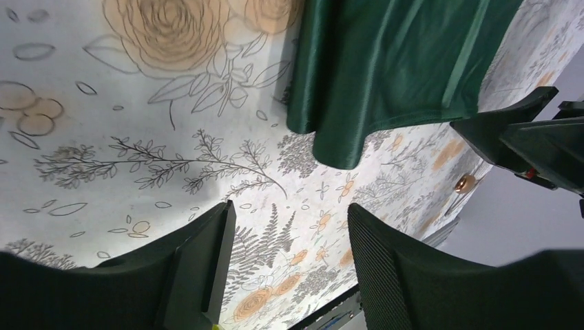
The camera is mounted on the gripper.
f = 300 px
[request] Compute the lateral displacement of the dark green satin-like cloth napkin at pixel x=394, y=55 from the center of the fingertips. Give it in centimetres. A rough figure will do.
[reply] Right by 6 centimetres.
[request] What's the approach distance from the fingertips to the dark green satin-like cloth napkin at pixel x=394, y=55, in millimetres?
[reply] 87 millimetres.
